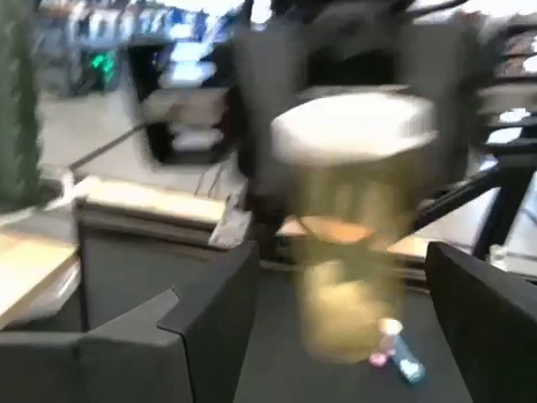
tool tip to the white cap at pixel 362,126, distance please The distance from the fingertips to the white cap at pixel 362,126 is 46 mm.
